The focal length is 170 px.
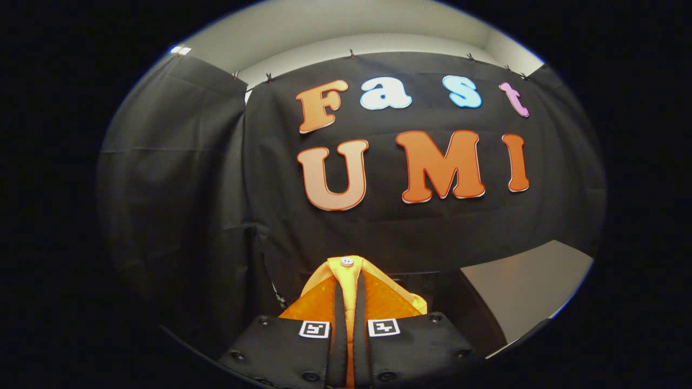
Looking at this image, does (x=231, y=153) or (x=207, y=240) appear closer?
(x=207, y=240)

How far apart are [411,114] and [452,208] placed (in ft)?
1.642

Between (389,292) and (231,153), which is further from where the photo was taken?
(231,153)

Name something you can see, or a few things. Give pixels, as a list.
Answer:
- white button (346, 262)
- orange garment (351, 294)

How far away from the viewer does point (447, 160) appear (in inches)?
24.76

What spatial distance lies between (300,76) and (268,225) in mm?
1022

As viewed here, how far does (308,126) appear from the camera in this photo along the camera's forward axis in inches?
30.35

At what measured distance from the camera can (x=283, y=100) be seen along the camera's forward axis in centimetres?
79.9

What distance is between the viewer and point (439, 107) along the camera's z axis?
611mm

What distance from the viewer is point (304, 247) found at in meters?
0.833

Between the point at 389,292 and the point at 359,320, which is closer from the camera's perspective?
the point at 359,320

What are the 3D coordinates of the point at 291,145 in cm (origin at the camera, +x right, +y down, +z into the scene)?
(-30.1, -29.9, 80.5)

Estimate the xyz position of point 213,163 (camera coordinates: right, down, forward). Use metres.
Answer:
(-0.667, -0.186, 0.632)

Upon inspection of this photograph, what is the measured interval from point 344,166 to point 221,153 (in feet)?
2.124

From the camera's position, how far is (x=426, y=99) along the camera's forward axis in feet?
2.042

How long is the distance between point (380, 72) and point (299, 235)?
1065 millimetres

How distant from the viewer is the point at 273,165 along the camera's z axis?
815 millimetres

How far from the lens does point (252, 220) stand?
0.827 metres
